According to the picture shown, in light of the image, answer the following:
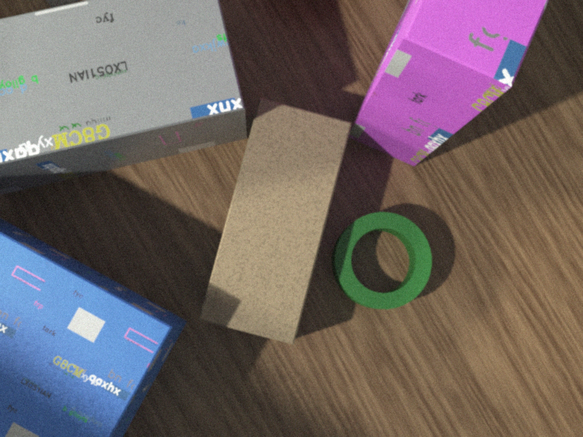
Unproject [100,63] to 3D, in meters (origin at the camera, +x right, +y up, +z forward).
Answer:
(-0.083, 0.067, 0.384)

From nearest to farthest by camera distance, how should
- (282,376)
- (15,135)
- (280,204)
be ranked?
(15,135) < (280,204) < (282,376)

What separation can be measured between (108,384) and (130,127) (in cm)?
10.9

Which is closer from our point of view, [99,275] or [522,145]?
[99,275]

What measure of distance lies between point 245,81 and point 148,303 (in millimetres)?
126

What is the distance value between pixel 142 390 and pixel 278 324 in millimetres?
69

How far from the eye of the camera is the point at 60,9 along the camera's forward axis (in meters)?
0.386

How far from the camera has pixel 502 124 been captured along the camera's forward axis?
1.527ft

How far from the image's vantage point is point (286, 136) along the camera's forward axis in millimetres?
419

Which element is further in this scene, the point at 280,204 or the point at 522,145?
the point at 522,145

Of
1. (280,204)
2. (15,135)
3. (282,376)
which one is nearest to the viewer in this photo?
(15,135)

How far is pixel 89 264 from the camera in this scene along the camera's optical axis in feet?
1.481

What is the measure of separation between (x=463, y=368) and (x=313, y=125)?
14.7 centimetres

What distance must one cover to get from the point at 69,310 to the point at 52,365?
0.078 feet

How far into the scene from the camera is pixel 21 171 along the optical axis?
40.6cm

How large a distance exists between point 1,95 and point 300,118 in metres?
0.134

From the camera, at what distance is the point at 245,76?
1.518ft

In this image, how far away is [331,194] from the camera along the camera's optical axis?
41.7 cm

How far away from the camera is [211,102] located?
385 mm

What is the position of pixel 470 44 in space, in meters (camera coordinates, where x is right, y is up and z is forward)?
(0.057, 0.055, 0.284)

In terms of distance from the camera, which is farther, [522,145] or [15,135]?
[522,145]

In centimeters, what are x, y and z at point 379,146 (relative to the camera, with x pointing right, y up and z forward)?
(4.5, 3.6, 45.2)

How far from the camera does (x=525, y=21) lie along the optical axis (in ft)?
0.935
